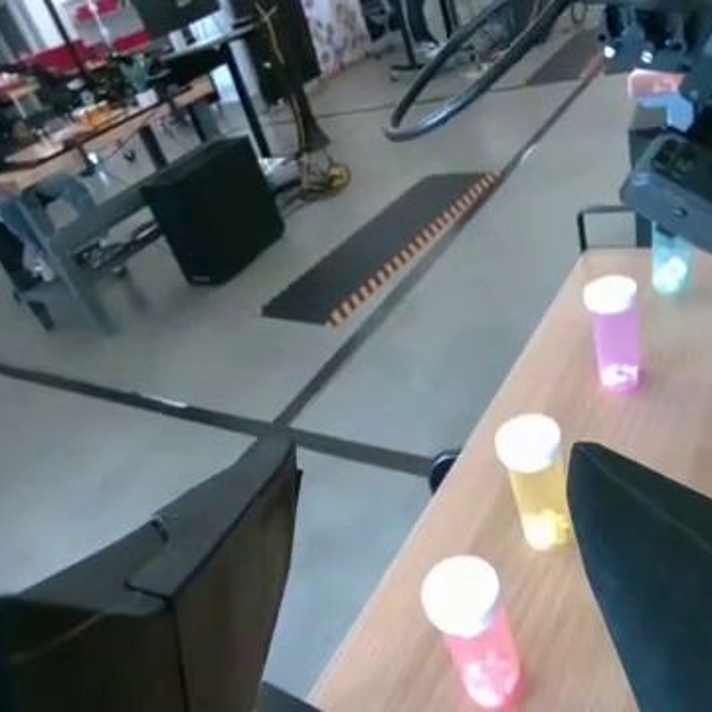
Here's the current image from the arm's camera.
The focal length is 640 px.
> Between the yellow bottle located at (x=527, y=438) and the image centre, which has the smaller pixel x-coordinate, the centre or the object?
the centre
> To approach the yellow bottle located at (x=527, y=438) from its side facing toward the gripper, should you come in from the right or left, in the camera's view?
left
